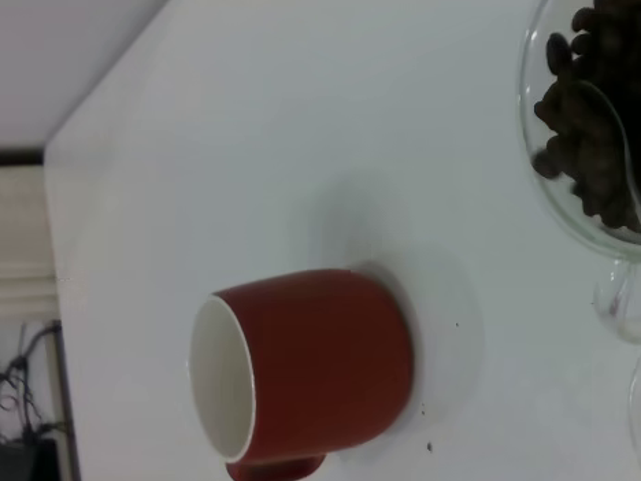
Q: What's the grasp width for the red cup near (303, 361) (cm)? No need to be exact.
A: about 11 cm
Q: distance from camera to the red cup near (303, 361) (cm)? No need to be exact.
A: about 37 cm
